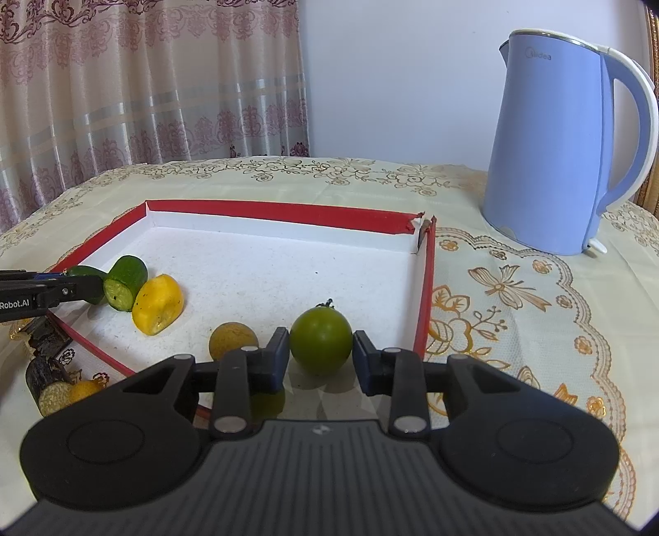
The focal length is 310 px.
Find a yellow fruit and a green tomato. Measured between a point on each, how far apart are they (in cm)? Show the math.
Yellow fruit: at (159, 302), depth ≈ 19.2 cm
Green tomato: at (321, 334), depth ≈ 13.2 cm
Offset across the image ≈ 11.3 cm
Depth offset = 19.2 − 13.2 = 6.0 cm
Distance = √(offset across the image² + depth offset²) = √(11.3² + 6.0²) = 12.8 cm
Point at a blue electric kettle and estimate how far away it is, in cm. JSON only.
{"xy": [547, 192], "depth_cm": 24.0}
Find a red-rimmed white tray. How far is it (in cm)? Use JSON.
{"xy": [252, 263], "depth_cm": 26.1}
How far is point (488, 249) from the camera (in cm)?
26.6
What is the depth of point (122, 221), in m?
0.298
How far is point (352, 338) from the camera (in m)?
0.134
